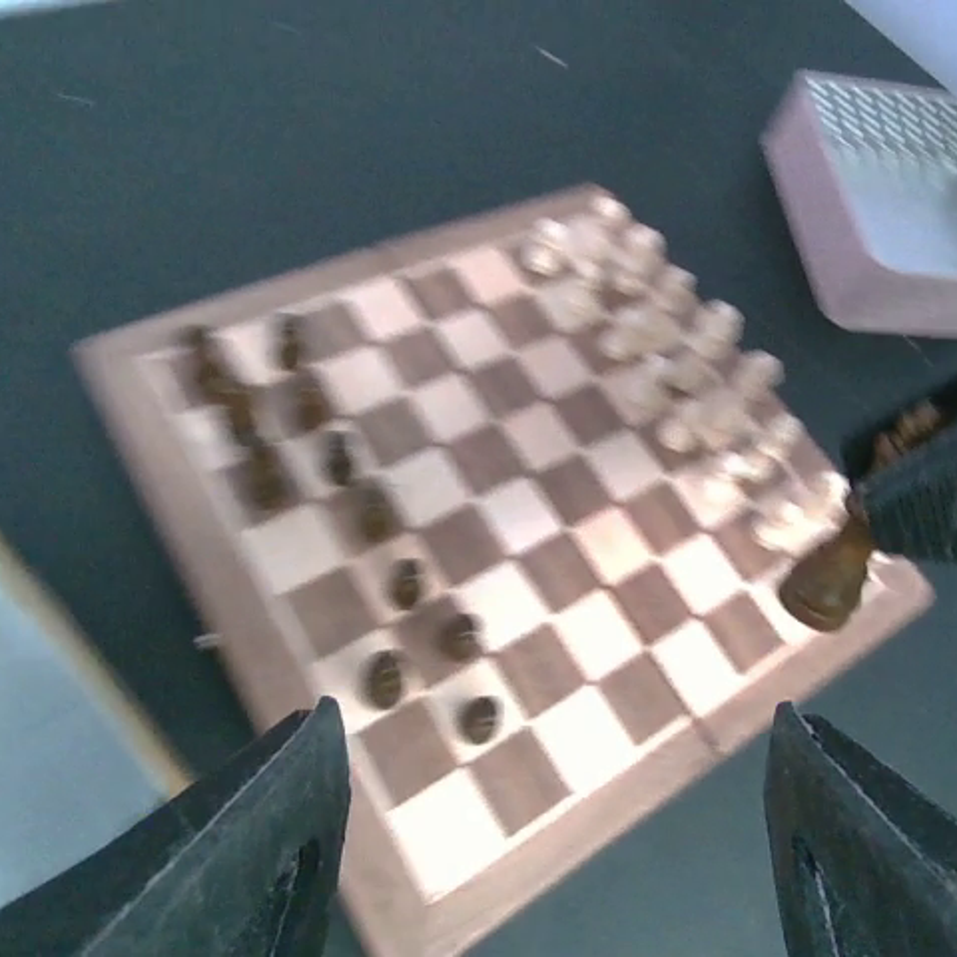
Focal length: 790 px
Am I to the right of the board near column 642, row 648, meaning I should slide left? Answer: Nope
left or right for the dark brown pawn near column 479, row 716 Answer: Left for the dark brown pawn near column 479, row 716.
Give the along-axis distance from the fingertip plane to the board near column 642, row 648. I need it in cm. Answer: About 19.1 cm.
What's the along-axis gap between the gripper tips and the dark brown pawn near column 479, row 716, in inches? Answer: About 6.1 in along the axis.
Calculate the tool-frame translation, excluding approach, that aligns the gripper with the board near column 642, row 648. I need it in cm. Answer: You'd move 3.2 cm right and 13.0 cm down.
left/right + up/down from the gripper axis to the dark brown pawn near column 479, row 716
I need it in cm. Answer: Go 3.2 cm left and 13.5 cm down.
